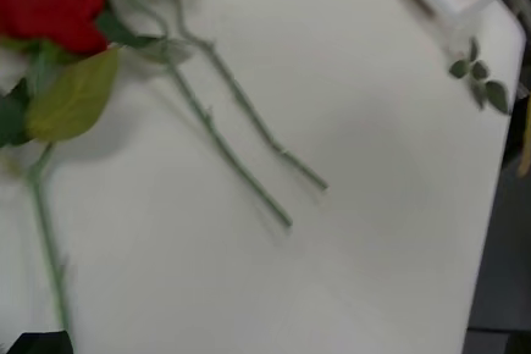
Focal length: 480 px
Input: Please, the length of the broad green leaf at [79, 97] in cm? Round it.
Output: 7 cm.
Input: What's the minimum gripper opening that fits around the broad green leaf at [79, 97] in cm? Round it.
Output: 4 cm.
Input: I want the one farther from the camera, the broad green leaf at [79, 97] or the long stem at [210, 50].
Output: The long stem.
